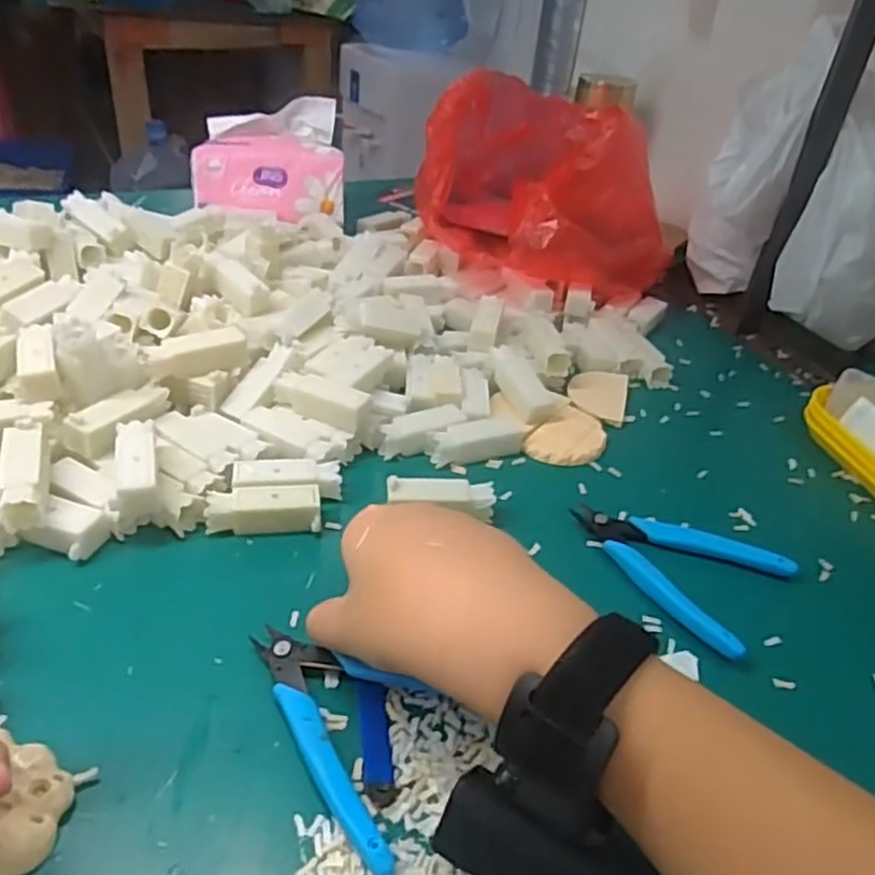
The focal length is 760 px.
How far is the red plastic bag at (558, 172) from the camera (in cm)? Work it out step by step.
Edges: (415, 185), (669, 253)
Real size ≈ 23.8 cm
Size in pixels = √((669 - 415)² + (253 - 185)²) = 263 px
Distance from the camera = focal length × real size / size in pixels = 760 × 23.8 / 263 = 68.8 cm
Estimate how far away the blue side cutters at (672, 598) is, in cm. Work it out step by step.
Edges: (571, 511), (798, 573)
Real size ≈ 13.2 cm
Size in pixels = √((798 - 571)² + (573 - 511)²) = 235 px
Distance from the camera = focal length × real size / size in pixels = 760 × 13.2 / 235 = 42.7 cm
